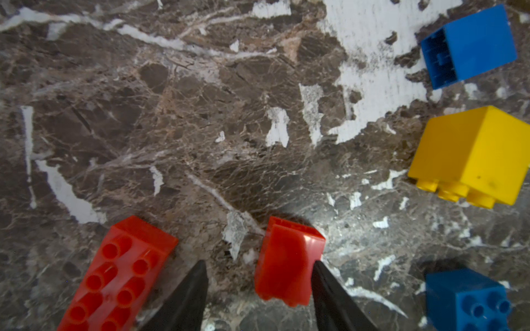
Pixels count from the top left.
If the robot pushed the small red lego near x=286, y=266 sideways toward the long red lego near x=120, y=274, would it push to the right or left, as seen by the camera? left
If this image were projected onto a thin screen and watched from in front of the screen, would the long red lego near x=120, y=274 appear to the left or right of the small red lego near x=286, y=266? left
